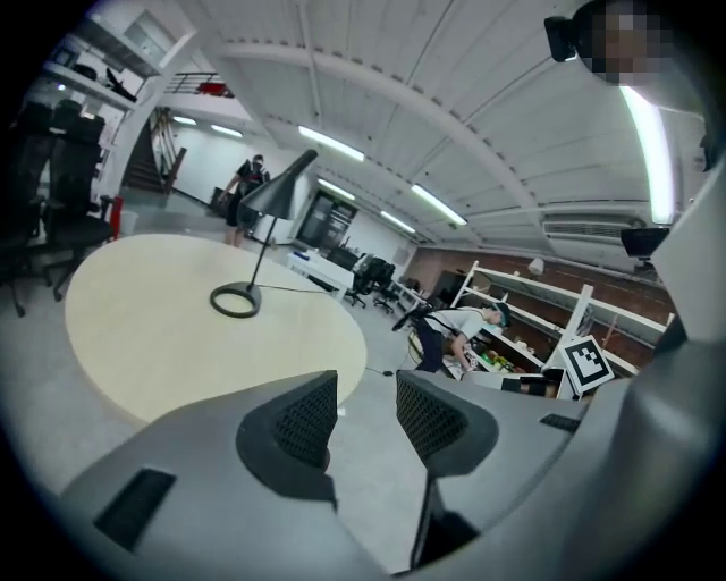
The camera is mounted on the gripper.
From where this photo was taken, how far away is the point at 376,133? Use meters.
2.19 meters
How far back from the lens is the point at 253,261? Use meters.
0.79 meters
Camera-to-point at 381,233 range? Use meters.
4.80 meters
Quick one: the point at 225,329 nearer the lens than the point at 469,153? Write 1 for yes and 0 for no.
1
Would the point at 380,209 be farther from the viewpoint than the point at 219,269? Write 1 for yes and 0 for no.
1
